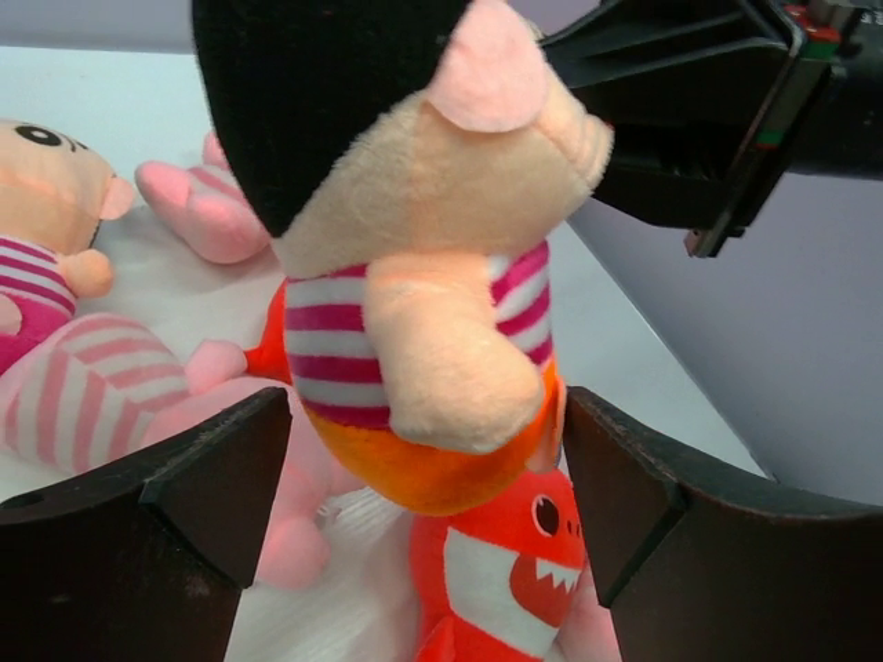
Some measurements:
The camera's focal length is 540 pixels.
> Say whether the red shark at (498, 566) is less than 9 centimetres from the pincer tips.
nope
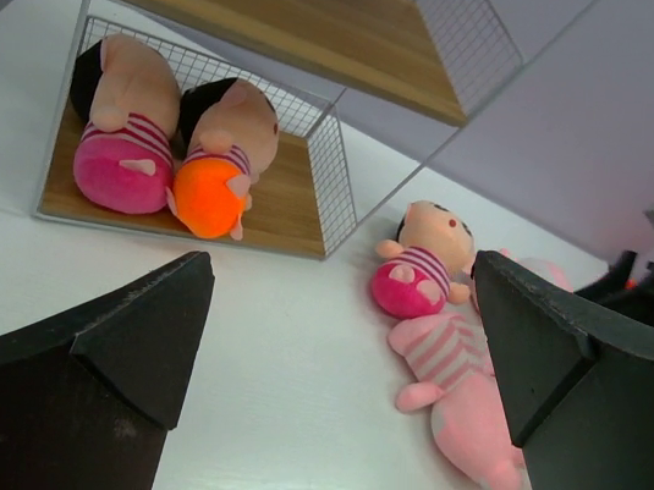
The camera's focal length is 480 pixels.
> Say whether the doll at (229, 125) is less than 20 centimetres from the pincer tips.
nope
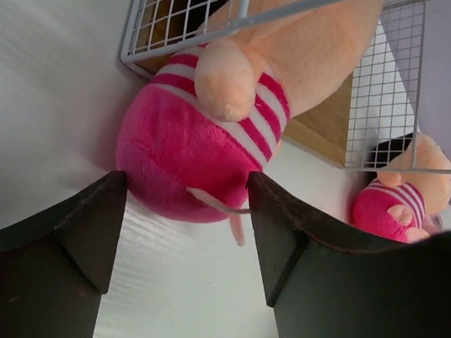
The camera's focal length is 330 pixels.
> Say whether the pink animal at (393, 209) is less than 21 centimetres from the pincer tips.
nope
